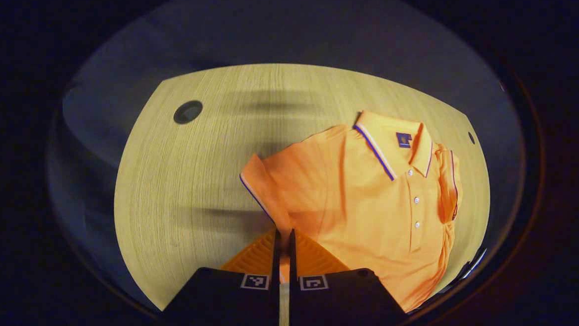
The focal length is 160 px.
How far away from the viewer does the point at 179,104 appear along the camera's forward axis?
23.4 cm

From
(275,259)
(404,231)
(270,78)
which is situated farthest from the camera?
(270,78)

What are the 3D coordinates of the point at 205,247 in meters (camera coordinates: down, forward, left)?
(0.113, 0.143, 0.097)

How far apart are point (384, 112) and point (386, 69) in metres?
0.156

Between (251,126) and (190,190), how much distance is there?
0.129 metres

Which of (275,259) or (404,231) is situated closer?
(275,259)

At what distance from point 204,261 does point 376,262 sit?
0.699 feet

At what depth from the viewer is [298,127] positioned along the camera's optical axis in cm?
21.9

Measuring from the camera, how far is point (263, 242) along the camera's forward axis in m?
0.109

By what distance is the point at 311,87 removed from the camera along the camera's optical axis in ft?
0.853

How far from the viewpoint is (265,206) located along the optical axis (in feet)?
0.471

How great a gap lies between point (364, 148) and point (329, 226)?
0.126 meters

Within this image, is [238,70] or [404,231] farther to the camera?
[238,70]

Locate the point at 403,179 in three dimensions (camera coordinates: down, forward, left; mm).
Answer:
(27, 192, -172)

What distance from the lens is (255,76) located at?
0.879ft

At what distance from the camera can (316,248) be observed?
0.100m

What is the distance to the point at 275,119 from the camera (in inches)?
8.79

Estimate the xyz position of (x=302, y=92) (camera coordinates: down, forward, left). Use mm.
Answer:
(-139, 252, -23)

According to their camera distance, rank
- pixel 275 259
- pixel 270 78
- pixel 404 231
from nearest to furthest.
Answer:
pixel 275 259, pixel 404 231, pixel 270 78

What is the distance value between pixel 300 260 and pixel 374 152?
7.34 inches

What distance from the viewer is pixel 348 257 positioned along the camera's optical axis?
0.148m

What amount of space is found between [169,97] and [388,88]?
504 millimetres

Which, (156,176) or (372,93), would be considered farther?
(372,93)
